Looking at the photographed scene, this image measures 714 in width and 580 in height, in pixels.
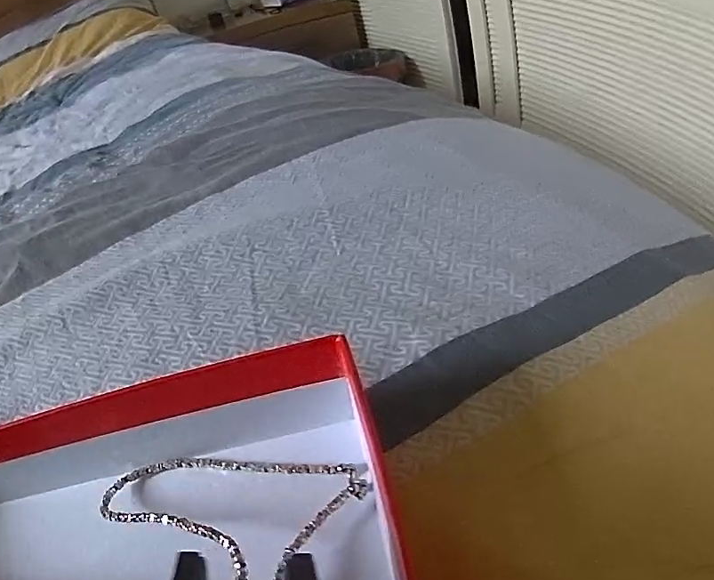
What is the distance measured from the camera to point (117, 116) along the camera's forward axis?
0.56 metres

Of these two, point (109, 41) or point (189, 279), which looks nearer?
point (189, 279)

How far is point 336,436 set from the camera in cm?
16.8

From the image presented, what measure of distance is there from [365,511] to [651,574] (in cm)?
8.7

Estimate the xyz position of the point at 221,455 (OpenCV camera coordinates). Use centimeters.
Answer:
(-4.4, 5.3, 16.9)

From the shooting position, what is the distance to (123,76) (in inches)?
28.73

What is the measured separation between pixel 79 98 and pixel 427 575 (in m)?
0.82

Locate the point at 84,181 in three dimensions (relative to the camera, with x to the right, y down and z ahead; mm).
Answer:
(-215, -99, 409)

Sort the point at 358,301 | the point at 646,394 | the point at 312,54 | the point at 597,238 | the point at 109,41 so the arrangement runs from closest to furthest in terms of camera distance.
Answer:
1. the point at 646,394
2. the point at 358,301
3. the point at 597,238
4. the point at 109,41
5. the point at 312,54

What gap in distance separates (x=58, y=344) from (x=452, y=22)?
4.171 ft

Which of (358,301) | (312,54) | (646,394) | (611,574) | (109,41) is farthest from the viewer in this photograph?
(312,54)

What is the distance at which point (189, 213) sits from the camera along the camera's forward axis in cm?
30.5

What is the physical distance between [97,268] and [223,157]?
0.13 meters

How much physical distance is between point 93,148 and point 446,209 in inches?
15.04

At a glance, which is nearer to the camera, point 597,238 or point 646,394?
point 646,394

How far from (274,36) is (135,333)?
1.42 m

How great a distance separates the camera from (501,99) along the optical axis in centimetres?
123.0

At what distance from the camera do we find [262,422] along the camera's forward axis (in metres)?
0.17

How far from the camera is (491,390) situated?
0.18m

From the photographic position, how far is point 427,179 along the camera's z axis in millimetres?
295

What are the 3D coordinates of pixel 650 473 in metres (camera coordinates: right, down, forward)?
(0.094, 0.049, 0.147)

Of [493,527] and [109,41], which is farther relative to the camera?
[109,41]

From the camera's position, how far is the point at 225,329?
0.22 metres
